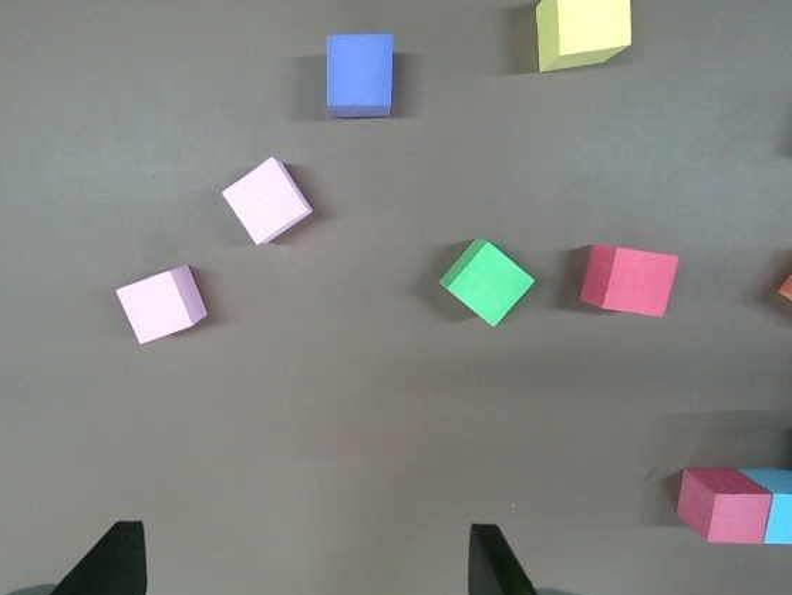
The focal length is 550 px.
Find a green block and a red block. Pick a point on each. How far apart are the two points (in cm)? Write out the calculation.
Green block: pixel (485, 282), depth ≈ 54.0 cm
Red block: pixel (629, 281), depth ≈ 53.3 cm
Gap in the image plane ≈ 13.9 cm
Depth gap = 54.0 − 53.3 = 0.7 cm
Distance = √(gap in the image plane² + depth gap²) = √(13.9² + 0.7²) = 13.9 cm
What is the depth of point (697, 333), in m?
0.603
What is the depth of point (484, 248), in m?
0.533
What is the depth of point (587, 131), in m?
0.559
